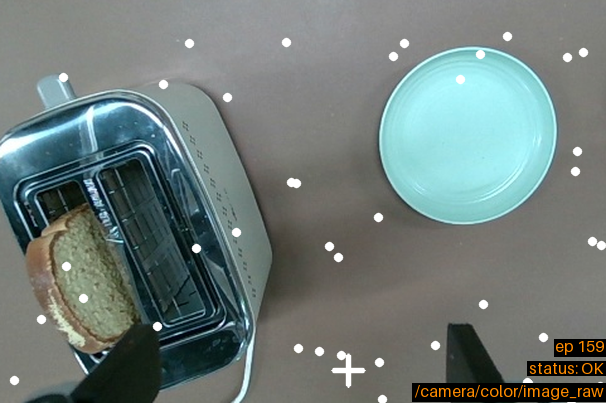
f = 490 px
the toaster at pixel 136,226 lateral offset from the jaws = Left 15.1 centimeters
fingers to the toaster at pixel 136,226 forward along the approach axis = 22.9 centimeters
